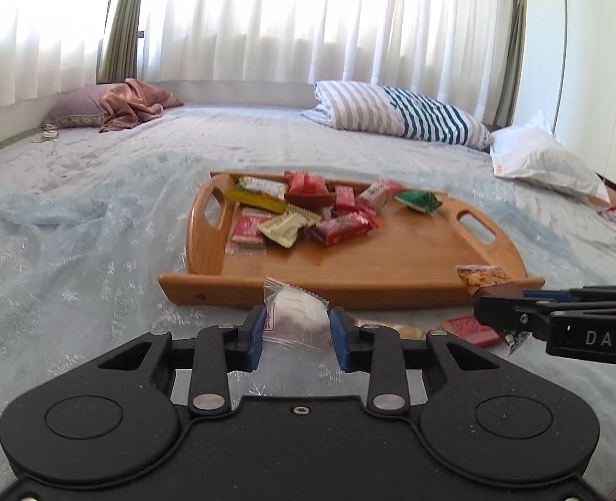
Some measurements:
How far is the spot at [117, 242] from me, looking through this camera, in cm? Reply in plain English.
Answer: In this image, the depth of the spot at [117, 242] is roughly 24.6 cm.
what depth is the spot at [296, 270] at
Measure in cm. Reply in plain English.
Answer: The spot at [296, 270] sits 27.0 cm from the camera.
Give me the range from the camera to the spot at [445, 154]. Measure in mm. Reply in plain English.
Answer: The spot at [445, 154] appears at a camera distance of 1026 mm.
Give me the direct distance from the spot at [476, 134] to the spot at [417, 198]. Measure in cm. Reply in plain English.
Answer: The vector from the spot at [476, 134] to the spot at [417, 198] has a length of 119.7 cm.
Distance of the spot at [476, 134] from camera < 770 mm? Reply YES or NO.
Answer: NO
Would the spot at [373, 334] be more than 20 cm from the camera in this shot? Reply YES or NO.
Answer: NO
